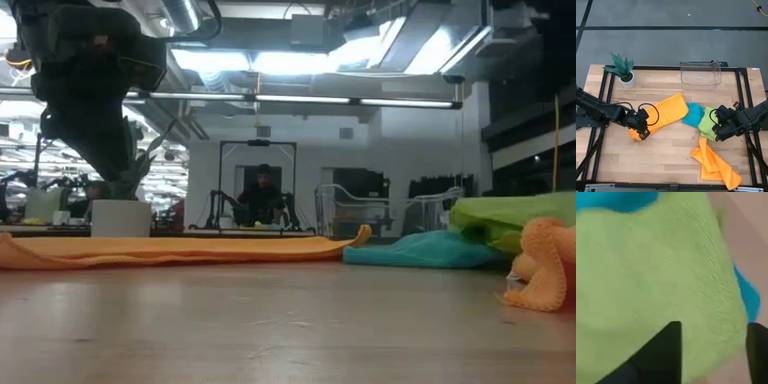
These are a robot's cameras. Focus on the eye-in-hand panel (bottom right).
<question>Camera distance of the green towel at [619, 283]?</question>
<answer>Around 21.1 centimetres.</answer>
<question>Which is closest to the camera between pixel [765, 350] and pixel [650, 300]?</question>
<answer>Pixel [765, 350].</answer>
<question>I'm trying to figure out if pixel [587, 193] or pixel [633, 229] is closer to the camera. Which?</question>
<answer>Pixel [633, 229].</answer>
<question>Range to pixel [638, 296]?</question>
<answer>Around 21.2 centimetres.</answer>
